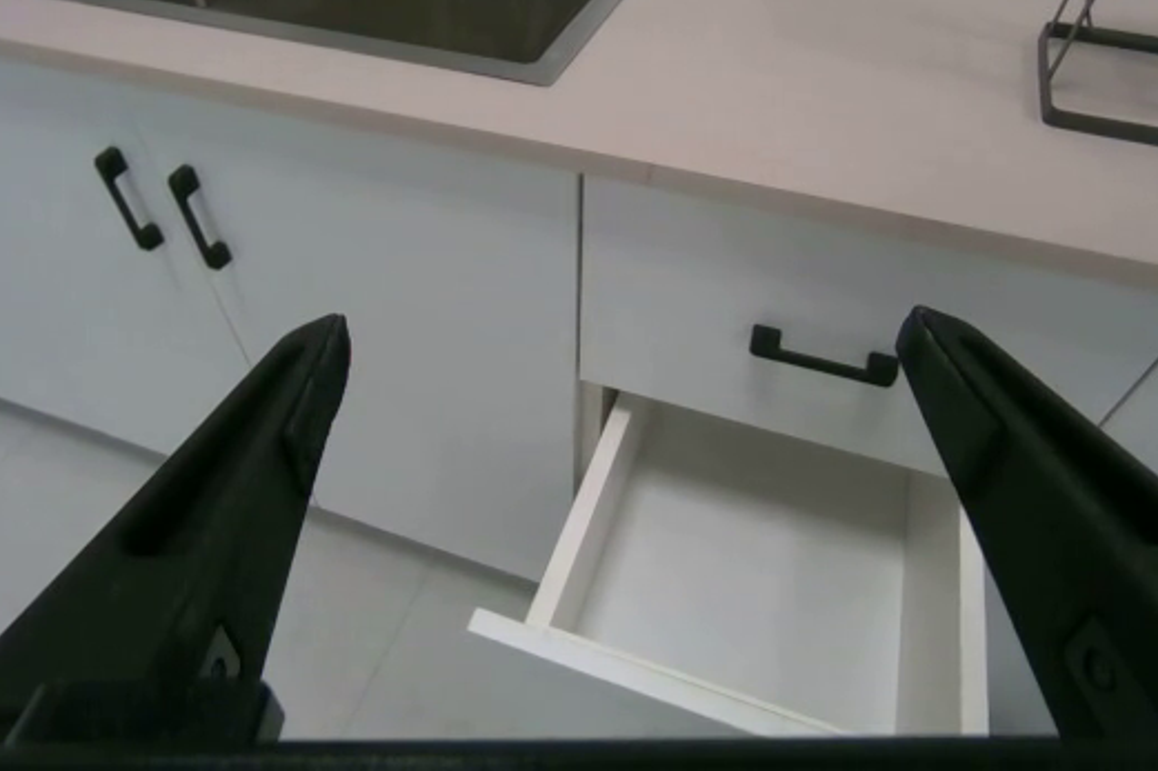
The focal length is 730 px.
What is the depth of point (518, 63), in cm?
54.3
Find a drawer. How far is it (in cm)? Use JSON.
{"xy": [761, 594], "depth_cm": 69.3}
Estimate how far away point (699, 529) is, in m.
0.732
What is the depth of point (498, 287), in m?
0.582
